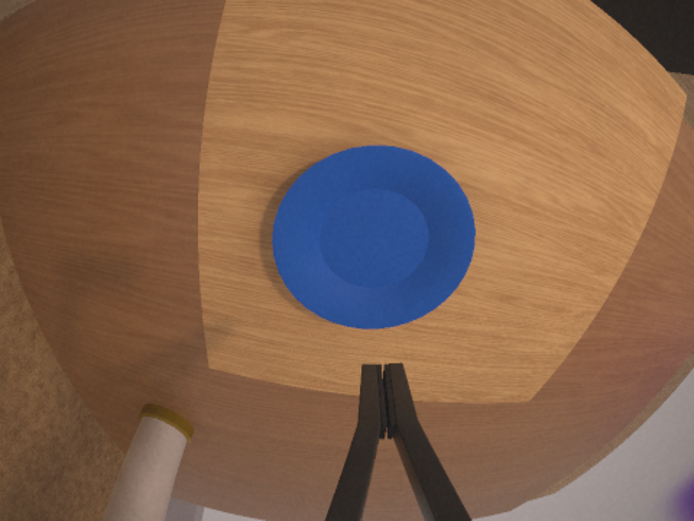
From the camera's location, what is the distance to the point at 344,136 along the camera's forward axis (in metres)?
0.185

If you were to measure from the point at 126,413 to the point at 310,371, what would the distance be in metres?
0.378

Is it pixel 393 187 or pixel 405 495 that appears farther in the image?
pixel 405 495

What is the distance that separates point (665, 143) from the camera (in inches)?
6.39

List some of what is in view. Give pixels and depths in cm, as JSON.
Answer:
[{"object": "plate", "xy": [373, 236], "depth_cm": 21.5}]

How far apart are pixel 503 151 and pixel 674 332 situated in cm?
50.4

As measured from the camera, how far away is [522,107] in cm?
16.8

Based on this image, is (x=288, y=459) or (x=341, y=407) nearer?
(x=341, y=407)

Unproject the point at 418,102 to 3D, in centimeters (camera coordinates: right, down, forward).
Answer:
(4.5, -10.0, 17.2)

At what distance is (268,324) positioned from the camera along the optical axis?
262 mm

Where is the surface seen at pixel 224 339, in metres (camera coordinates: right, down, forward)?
(-0.118, 0.076, 0.273)

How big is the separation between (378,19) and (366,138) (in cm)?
7.9

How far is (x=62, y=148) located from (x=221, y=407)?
1.118ft

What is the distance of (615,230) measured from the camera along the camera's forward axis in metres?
0.211

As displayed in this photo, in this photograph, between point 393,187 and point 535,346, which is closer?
point 393,187

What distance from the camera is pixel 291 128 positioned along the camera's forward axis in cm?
18.2

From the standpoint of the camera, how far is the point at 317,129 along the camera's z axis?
18.2 centimetres

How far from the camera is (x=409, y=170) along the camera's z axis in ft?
0.596
